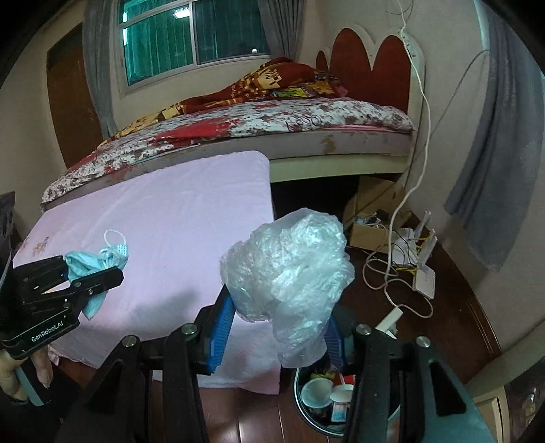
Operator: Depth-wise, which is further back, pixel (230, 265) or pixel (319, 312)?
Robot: pixel (230, 265)
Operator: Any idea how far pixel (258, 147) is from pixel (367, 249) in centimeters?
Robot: 62 cm
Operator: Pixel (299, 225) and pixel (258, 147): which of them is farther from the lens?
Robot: pixel (258, 147)
